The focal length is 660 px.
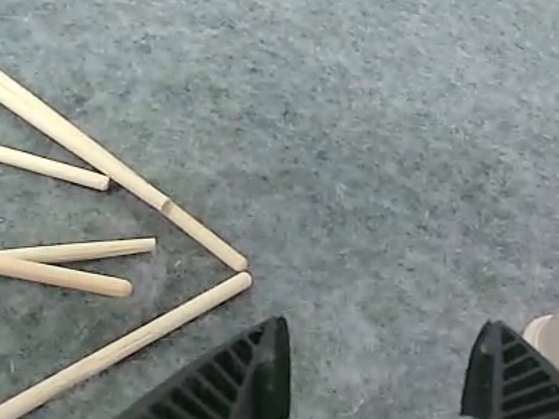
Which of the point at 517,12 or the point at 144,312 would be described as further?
the point at 517,12

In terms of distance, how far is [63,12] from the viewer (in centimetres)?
26.3

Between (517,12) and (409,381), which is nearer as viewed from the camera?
(409,381)

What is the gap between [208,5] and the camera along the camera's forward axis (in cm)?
27.5

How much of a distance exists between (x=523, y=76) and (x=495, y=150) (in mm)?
49

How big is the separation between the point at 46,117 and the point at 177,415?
158 mm

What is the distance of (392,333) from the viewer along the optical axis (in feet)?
0.67

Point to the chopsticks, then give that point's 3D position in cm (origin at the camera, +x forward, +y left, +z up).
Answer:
[18, 257], at (20.0, 7.6, -1.4)

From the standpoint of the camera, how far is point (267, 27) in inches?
10.70

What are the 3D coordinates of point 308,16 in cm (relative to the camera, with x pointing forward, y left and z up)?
(28.0, -1.2, 8.2)

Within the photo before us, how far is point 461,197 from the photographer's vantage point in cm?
23.7

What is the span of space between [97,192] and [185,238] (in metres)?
0.03

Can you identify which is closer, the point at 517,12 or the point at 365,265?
the point at 365,265

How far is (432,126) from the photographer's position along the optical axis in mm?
255

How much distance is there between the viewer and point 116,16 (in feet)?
0.87

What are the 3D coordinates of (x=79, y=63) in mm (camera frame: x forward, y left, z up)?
(248, 73, 53)

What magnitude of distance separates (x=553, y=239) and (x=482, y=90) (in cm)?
7.3

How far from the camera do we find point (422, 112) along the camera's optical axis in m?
0.26
